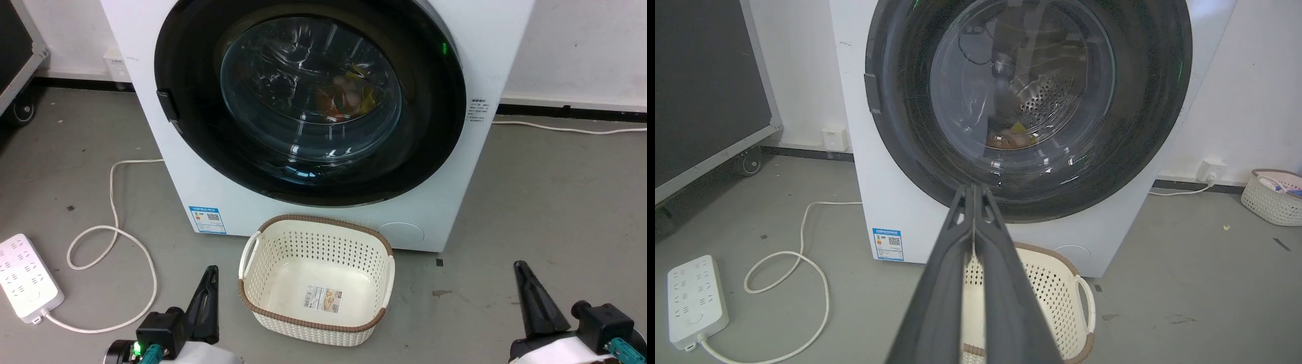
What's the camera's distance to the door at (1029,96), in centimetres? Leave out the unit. 45.3
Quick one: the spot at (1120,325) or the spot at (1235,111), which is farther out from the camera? spot at (1235,111)
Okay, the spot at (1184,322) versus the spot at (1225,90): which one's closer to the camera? spot at (1184,322)
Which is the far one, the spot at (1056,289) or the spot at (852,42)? spot at (1056,289)
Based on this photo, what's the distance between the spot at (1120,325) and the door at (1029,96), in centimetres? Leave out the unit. 57.7
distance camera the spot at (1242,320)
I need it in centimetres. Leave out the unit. 59.5
